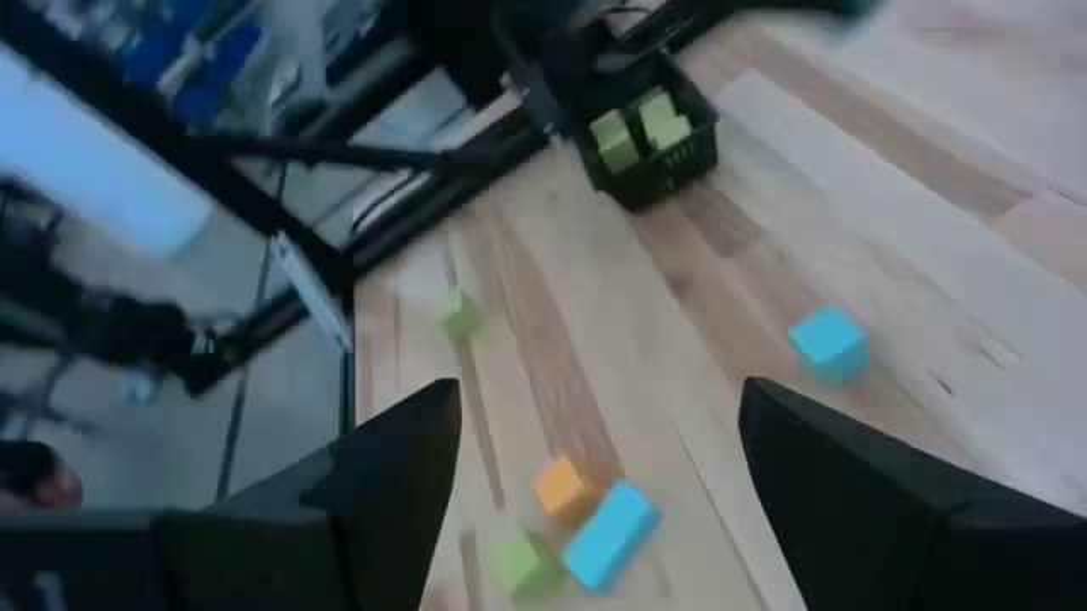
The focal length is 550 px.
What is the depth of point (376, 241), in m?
0.687
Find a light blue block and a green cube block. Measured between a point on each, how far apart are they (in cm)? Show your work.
Light blue block: at (602, 549), depth ≈ 32.1 cm
Green cube block: at (459, 311), depth ≈ 49.8 cm
Gap across the image ≈ 18.0 cm
Depth gap = 49.8 - 32.1 = 17.7 cm
Distance = √(gap across the image² + depth gap²) = √(18.0² + 17.7²) = 25.2 cm
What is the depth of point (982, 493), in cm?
6.1
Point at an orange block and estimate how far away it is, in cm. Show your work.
Location: (568, 494)
Edges: (544, 470), (585, 515)
Apparent span = √((585 - 544)² + (515 - 470)²) = 61 px
True span ≈ 3.8 cm
Depth = focal length · true span / apparent span = 550 · 3.8 / 61 = 34.3 cm
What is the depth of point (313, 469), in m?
0.069
